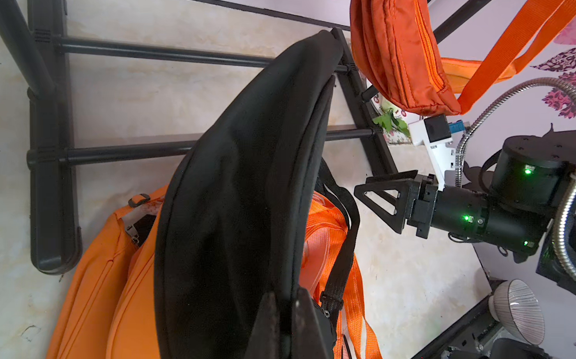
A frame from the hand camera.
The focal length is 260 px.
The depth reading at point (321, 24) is 681 mm.
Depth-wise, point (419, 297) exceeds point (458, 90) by 163 mm.
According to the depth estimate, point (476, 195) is 334 mm from the camera.
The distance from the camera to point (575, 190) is 263 mm.
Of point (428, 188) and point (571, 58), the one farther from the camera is point (571, 58).
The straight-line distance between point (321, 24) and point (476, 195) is 555 mm.
